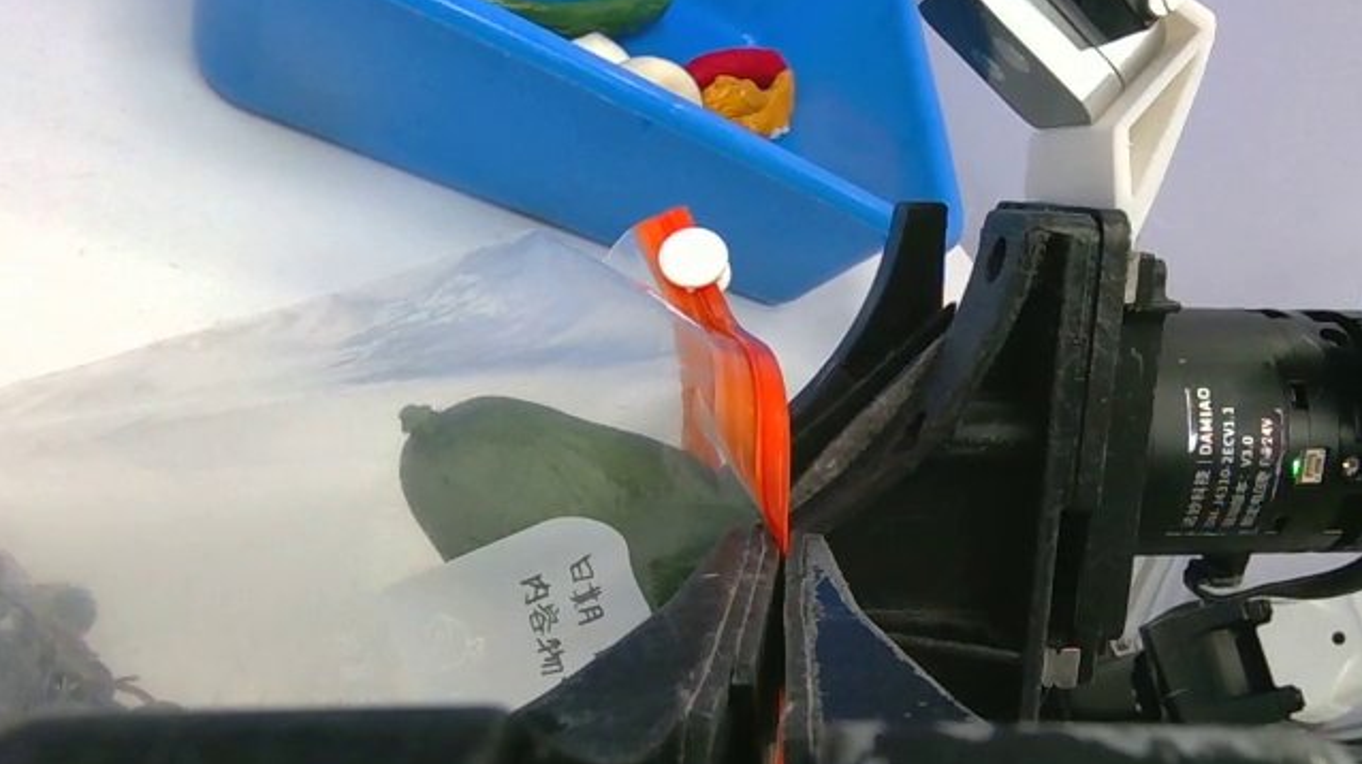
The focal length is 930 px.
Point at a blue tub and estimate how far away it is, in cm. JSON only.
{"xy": [351, 48], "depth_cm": 36.9}
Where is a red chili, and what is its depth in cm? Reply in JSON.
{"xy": [752, 65], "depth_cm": 62.4}
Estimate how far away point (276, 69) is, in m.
0.380
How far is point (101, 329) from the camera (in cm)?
33.5
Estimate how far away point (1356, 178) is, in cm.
65.4
